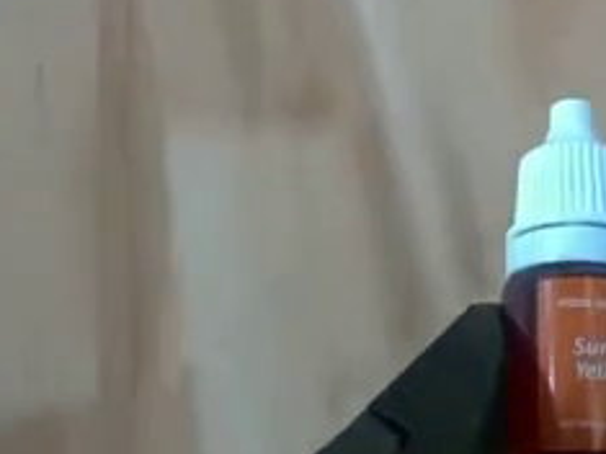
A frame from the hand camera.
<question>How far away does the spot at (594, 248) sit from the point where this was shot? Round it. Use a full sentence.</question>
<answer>Seen from the camera, the spot at (594, 248) lies at a depth of 10 cm.</answer>
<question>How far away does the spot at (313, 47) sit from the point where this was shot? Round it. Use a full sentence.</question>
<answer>Seen from the camera, the spot at (313, 47) lies at a depth of 19 cm.</answer>
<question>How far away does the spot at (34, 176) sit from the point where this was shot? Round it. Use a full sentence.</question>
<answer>Seen from the camera, the spot at (34, 176) lies at a depth of 16 cm.</answer>
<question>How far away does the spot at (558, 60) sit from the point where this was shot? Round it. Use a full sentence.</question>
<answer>Seen from the camera, the spot at (558, 60) lies at a depth of 19 cm.</answer>
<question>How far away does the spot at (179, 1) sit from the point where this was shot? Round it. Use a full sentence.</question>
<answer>Seen from the camera, the spot at (179, 1) lies at a depth of 19 cm.</answer>
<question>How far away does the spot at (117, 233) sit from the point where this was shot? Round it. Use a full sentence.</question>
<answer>Seen from the camera, the spot at (117, 233) lies at a depth of 16 cm.</answer>
